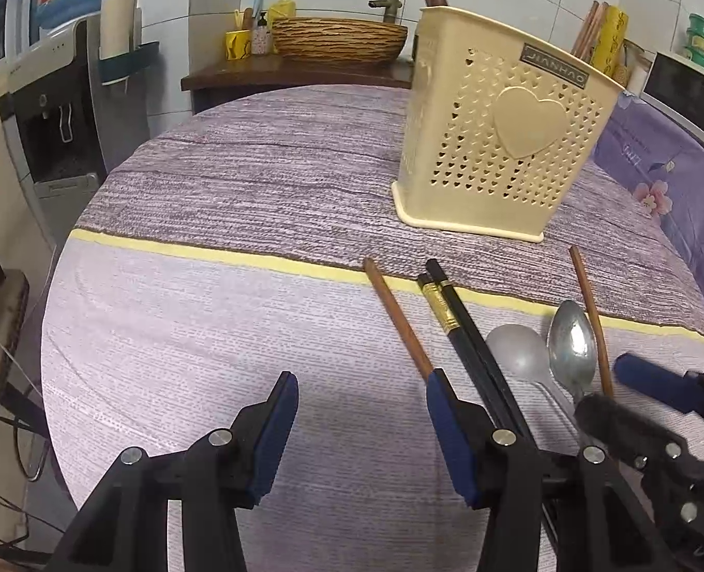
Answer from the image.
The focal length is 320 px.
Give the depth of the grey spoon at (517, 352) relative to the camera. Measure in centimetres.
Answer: From where the picture was taken, the grey spoon at (517, 352) is about 16.2 centimetres away.
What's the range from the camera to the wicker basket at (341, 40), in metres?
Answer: The distance from the camera to the wicker basket at (341, 40) is 0.599 metres.
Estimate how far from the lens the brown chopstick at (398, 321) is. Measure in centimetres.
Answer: The brown chopstick at (398, 321) lies at roughly 16.6 centimetres from the camera.
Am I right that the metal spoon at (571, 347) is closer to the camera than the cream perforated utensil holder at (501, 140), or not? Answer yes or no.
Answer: Yes.
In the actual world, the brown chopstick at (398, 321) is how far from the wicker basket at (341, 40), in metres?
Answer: The brown chopstick at (398, 321) and the wicker basket at (341, 40) are 0.755 metres apart.
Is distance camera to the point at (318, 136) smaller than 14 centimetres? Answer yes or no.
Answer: No.
